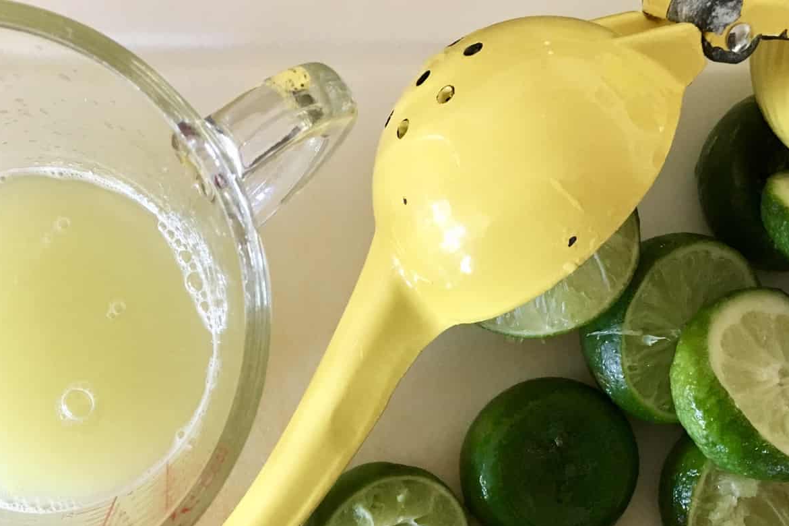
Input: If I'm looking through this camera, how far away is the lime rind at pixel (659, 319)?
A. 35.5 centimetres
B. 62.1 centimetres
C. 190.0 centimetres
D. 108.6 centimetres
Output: A. 35.5 centimetres
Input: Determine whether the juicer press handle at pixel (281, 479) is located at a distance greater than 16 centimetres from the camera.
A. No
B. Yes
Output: B. Yes
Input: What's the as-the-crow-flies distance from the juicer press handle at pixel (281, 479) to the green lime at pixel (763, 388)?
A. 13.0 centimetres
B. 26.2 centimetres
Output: A. 13.0 centimetres
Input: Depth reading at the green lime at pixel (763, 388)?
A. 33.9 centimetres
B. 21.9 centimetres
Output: A. 33.9 centimetres
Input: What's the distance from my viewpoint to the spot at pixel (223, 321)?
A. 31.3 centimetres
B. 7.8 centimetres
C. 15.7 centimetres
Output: A. 31.3 centimetres
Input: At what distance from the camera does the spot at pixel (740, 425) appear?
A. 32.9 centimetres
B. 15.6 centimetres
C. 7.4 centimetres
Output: A. 32.9 centimetres
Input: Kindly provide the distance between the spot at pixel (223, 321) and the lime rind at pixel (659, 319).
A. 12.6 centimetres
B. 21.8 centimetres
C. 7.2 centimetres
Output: A. 12.6 centimetres
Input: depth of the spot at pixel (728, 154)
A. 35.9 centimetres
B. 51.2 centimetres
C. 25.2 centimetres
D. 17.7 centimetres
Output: A. 35.9 centimetres
